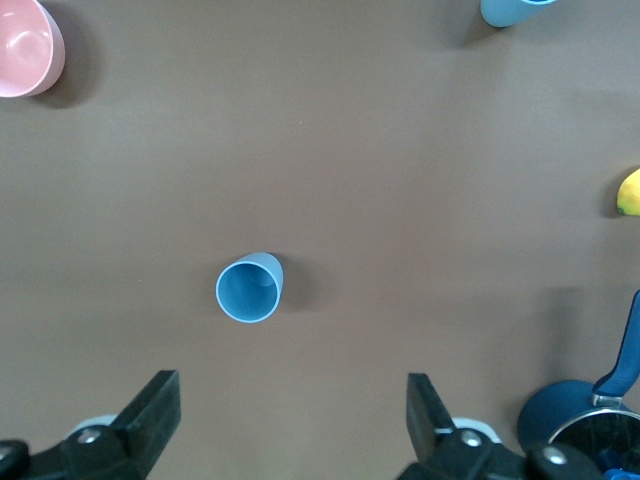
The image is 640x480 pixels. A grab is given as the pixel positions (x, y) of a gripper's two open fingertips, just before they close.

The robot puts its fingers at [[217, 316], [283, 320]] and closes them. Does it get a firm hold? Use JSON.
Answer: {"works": false, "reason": "slips"}

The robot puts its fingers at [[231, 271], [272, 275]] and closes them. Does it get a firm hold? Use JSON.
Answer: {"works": false, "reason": "too_narrow"}

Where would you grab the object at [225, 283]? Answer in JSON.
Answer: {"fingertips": [[223, 264], [281, 306]]}

